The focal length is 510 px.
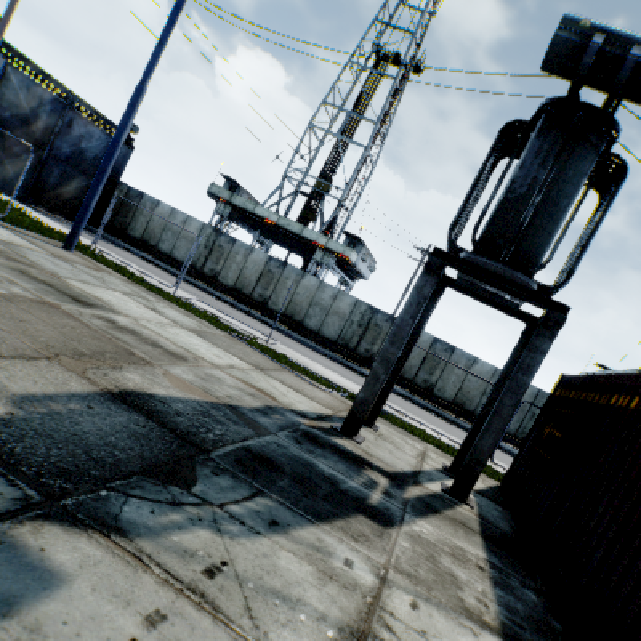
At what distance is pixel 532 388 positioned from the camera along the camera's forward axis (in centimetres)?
2691

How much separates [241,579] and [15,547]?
1.32 meters

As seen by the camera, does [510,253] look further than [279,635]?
Yes

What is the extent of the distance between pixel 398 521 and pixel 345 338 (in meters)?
24.0

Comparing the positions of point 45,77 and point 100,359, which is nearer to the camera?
point 100,359

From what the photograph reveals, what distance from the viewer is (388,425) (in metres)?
12.6

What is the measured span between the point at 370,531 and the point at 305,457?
161 cm

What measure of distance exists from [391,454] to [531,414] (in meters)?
20.2

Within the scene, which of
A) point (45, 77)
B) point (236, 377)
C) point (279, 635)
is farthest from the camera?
point (45, 77)

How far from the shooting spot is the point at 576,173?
27.6 feet

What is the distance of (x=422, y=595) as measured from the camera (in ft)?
13.7

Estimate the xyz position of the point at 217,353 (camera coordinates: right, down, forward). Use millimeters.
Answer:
(-2154, 725, 10662)

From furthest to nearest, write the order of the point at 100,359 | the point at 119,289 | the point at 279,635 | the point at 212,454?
the point at 119,289 → the point at 100,359 → the point at 212,454 → the point at 279,635

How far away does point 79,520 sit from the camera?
2.95 metres

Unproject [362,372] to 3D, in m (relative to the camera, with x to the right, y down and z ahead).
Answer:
(2.18, 2.77, 26.22)

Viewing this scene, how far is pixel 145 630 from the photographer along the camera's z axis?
235 cm

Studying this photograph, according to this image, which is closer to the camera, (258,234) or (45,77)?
(45,77)

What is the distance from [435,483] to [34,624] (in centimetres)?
753

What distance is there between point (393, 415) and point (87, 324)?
9.26 m

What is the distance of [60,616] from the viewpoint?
2197 mm

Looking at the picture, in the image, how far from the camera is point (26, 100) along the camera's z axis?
25862 millimetres

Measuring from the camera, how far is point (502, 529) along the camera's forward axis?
782 cm

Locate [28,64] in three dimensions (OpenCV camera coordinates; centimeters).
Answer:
(-1398, -1208, 2559)
